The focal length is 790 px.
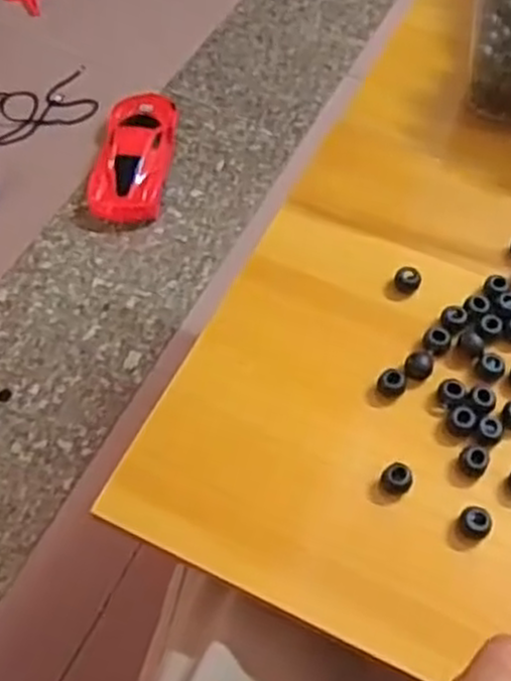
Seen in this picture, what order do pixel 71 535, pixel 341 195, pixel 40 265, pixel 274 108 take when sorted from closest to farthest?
pixel 341 195, pixel 71 535, pixel 40 265, pixel 274 108

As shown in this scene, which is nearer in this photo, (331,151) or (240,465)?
(240,465)

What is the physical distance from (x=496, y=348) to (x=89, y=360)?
674 mm

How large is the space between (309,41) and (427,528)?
1.108m

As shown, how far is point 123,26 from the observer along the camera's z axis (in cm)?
139.9

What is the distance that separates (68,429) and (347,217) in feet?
1.859

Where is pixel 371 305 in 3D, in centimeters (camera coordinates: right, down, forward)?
(6.7, -2.0, 45.8)

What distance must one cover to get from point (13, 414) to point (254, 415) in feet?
2.072

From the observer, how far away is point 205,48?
1332 millimetres

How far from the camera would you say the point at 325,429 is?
1.391 feet

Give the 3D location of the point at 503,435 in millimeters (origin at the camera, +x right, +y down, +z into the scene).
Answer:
(131, 50, 418)

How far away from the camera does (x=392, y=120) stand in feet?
1.768

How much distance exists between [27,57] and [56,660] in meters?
0.962

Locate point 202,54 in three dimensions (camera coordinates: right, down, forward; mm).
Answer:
(-92, -489, 1326)

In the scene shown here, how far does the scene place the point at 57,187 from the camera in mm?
1299

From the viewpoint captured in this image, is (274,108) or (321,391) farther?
(274,108)

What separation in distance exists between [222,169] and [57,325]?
0.341 metres

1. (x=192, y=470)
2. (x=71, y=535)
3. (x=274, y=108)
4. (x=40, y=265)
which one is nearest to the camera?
(x=192, y=470)

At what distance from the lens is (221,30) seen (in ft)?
4.438

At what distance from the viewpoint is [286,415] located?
0.425 meters

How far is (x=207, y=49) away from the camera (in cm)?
133.2

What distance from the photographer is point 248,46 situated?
1.325 meters

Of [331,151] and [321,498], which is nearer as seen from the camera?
[321,498]
